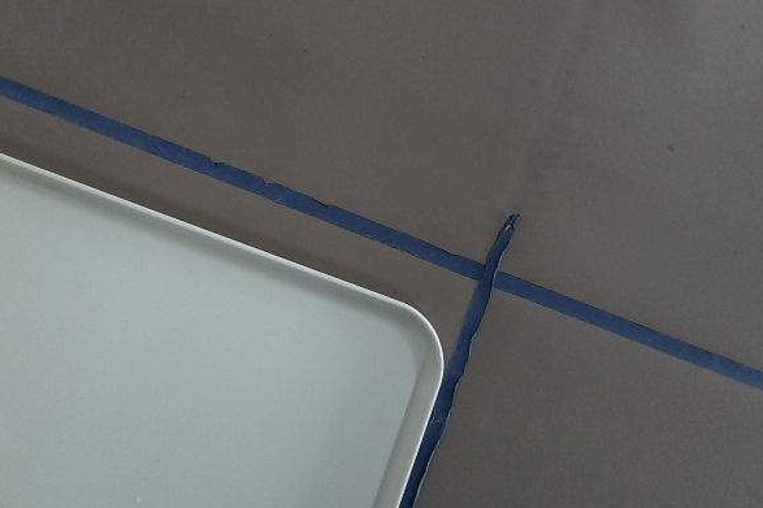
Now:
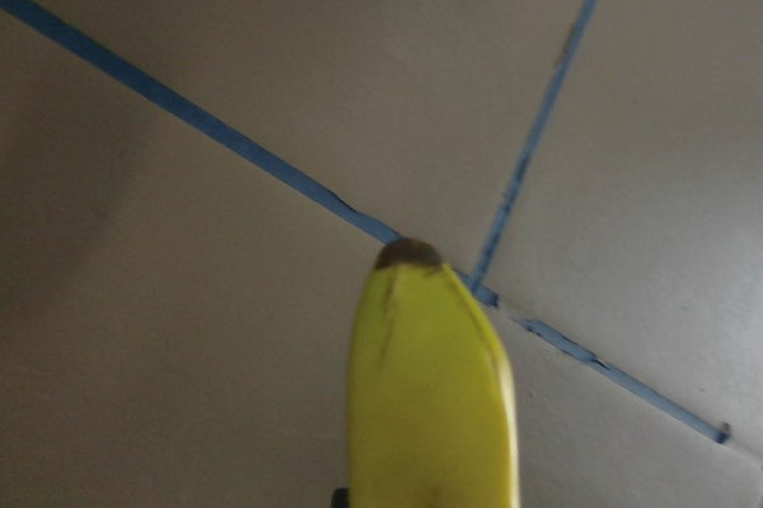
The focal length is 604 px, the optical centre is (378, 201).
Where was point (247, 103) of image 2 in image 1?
out of view
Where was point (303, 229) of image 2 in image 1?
out of view
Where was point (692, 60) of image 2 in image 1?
out of view
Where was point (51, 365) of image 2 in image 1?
out of view
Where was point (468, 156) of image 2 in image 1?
out of view
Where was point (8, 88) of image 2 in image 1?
[684, 413]
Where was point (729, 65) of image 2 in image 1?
out of view
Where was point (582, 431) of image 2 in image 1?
out of view
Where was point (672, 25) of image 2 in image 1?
out of view
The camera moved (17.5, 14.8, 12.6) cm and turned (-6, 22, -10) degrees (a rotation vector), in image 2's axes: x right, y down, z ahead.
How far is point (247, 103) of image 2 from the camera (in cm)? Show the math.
Match in image 1: out of view, so can't triangulate
Depth by eye ≈ 31.6 cm
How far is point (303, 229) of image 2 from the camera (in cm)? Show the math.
Match in image 1: out of view, so can't triangulate
Depth by eye ≈ 33.3 cm
